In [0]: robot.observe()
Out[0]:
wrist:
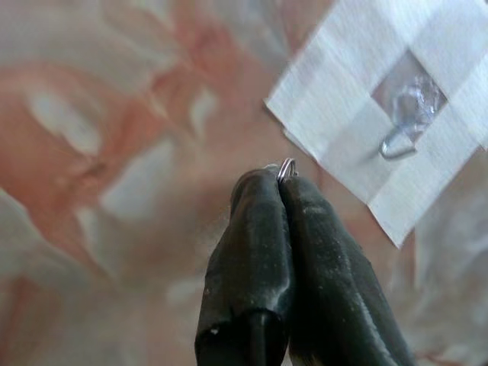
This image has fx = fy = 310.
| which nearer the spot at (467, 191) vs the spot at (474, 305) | spot at (467, 191) |
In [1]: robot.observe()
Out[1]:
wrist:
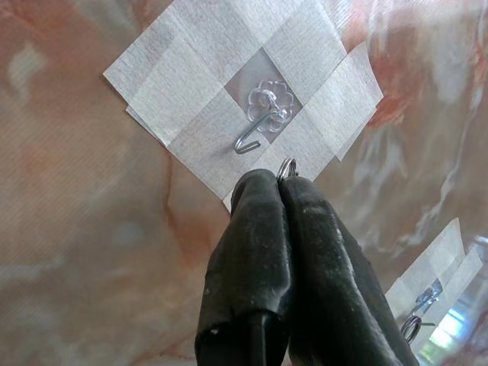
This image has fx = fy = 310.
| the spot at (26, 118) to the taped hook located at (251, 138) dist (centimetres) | 9 |
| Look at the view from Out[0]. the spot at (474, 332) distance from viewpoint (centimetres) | 20 |
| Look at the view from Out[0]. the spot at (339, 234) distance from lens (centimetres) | 6 |
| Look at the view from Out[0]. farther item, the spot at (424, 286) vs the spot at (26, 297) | spot at (424, 286) |
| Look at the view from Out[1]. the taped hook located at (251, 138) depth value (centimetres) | 14 |
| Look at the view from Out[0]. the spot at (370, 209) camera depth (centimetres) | 15 |
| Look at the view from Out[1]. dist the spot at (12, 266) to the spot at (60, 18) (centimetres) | 9 |
